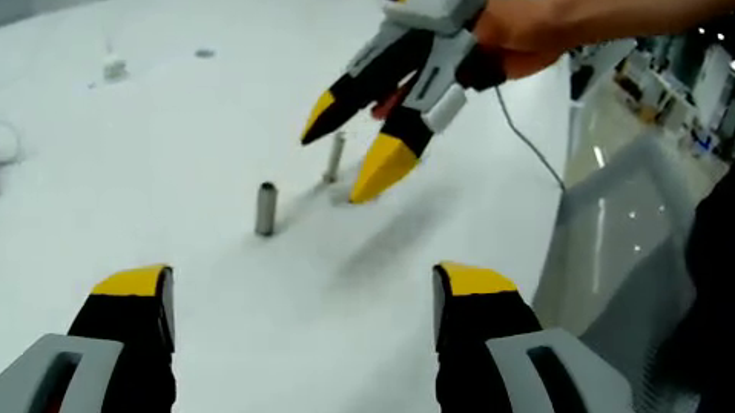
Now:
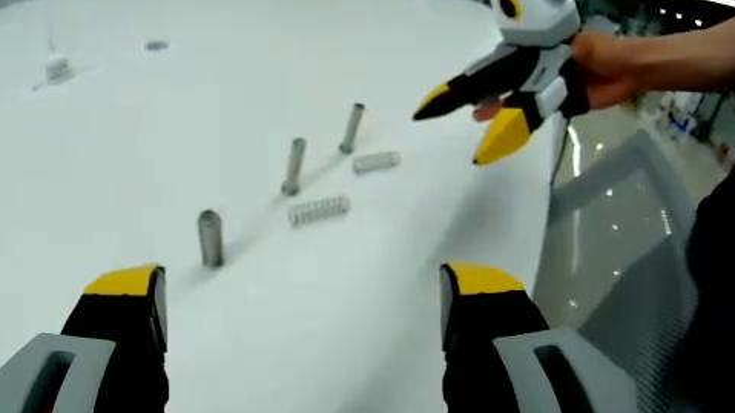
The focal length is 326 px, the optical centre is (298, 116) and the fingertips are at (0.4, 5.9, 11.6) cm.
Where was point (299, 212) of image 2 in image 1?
[338, 197]
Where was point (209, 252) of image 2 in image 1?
[262, 222]
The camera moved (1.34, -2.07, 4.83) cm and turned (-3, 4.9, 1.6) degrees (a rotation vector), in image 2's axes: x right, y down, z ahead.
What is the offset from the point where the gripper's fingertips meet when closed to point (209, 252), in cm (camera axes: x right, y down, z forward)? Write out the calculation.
Same point in image 1: (262, 222)
Lens distortion: too large to triangulate
Depth by eye ≈ 20.3 cm
Right of the camera ≈ -6.1 cm
Down from the camera ≈ 9.3 cm
From the fingertips = (right, down, depth) - fingertips = (-6.1, 9.3, 20.3) - (0.4, 5.9, 11.6) = (-6.5, 3.4, 8.7) cm
Would closing now pinch that exact spot? no
